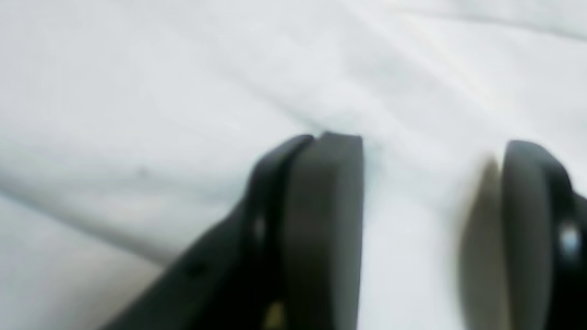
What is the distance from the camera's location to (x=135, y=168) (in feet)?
0.40

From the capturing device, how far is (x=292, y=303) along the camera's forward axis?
86mm

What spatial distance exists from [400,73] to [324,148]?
3.1 cm

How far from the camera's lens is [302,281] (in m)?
0.09

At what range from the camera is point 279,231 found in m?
0.09

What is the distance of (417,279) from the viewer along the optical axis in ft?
0.37

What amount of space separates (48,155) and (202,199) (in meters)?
0.03

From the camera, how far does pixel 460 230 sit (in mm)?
112

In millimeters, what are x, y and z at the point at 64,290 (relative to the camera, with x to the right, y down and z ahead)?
(-41, 24, 120)

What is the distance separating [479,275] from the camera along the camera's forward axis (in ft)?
0.37

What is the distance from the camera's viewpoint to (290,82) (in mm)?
121

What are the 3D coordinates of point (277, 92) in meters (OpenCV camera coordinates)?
(-0.002, -0.014, 0.121)

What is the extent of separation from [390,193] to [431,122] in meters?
0.02

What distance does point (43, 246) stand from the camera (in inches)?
4.79

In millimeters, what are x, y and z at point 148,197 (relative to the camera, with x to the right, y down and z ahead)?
(-26, 7, 120)

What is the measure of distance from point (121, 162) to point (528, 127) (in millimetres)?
79
